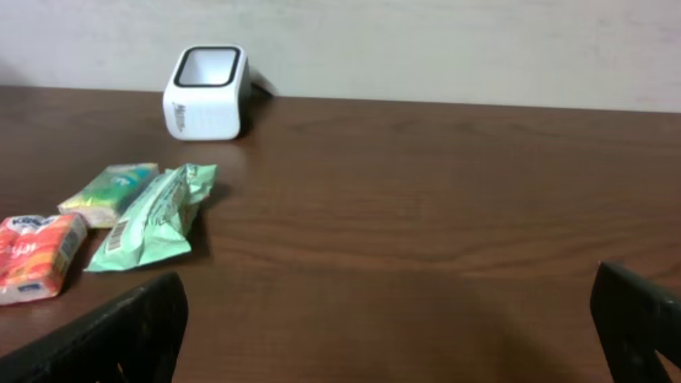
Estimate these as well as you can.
Operator: Would a gripper entering from the right border of the photo reach the orange tissue pack sooner than one entering from the left border?
Robot: no
Operator: If the image were mirrored left-to-right, which side would the orange tissue pack be on relative to the green packet near column 146, row 237, right or left?
Robot: right
